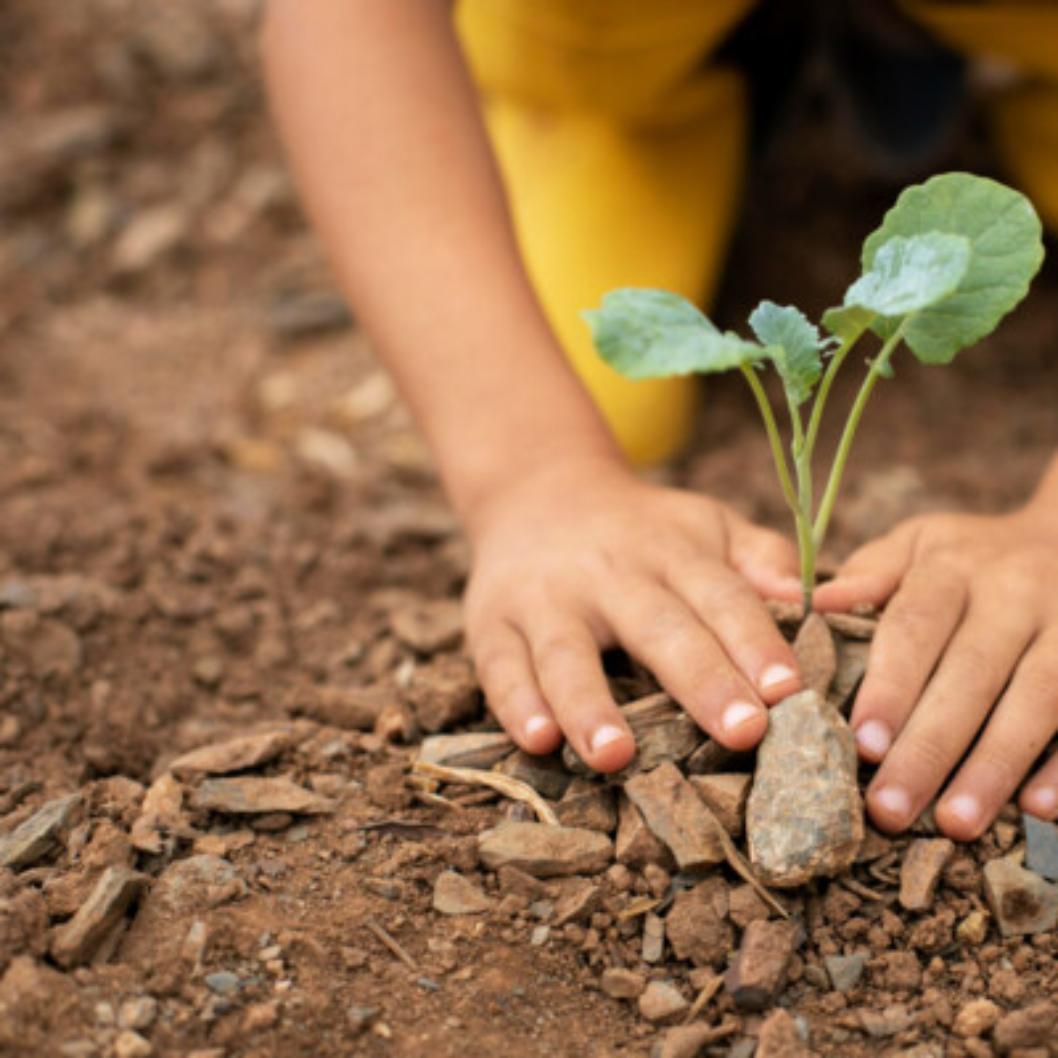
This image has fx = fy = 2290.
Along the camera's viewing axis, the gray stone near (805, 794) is 733 mm out.
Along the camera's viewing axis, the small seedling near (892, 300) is 682 mm out.
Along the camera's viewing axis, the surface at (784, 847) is 731 mm out.
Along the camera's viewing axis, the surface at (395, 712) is 835 mm out.
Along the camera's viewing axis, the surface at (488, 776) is 790 mm out.
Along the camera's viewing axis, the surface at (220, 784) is 787 mm out.
